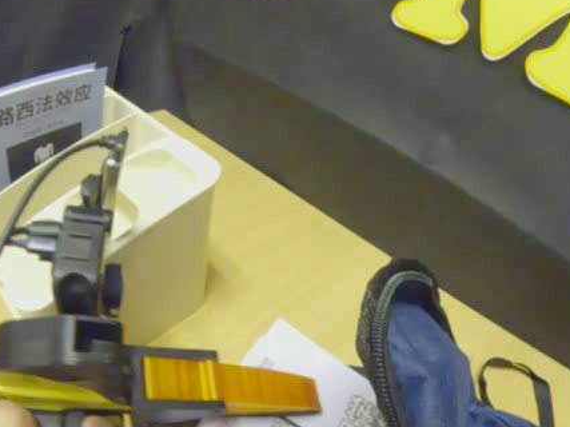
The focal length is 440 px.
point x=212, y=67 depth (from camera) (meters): 0.876
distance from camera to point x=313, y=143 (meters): 0.715
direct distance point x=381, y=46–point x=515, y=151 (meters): 0.270
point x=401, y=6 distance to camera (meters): 0.548
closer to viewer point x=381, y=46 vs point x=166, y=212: point x=166, y=212
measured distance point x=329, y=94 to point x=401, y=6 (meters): 0.195
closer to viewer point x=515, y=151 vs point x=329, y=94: point x=515, y=151
